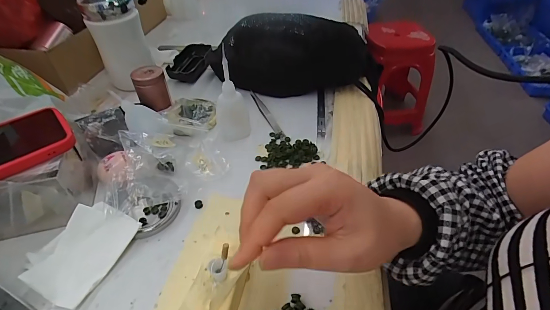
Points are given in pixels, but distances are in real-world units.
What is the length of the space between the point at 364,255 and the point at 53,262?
0.280m

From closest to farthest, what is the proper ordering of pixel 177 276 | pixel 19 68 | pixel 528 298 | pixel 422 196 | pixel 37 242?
1. pixel 528 298
2. pixel 422 196
3. pixel 177 276
4. pixel 37 242
5. pixel 19 68

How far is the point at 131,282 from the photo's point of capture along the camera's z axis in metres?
0.278

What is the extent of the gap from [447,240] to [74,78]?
57.0 centimetres

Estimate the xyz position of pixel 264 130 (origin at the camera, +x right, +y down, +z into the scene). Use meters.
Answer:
(-0.015, -0.035, 0.432)

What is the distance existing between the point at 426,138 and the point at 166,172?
5.674ft

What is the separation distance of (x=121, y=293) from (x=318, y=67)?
39.1cm

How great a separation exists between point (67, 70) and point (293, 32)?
370 mm

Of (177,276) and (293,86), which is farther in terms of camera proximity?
(293,86)

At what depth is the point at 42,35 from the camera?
486 millimetres

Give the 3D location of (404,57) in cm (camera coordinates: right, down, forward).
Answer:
(57.3, -43.0, 133.7)

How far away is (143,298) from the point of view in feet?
0.879

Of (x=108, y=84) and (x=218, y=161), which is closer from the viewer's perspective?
(x=218, y=161)

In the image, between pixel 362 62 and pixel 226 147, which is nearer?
pixel 226 147

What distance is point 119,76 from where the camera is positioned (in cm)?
51.0

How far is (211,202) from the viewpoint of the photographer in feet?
1.118

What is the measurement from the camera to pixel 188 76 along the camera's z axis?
52.5 centimetres

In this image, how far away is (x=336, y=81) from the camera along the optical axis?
51.1cm

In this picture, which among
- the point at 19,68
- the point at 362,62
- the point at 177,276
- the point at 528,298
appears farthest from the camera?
the point at 362,62

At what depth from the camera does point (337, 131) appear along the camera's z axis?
0.419 meters

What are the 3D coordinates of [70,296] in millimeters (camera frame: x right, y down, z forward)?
(-179, 124, 266)

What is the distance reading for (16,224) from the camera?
0.308m
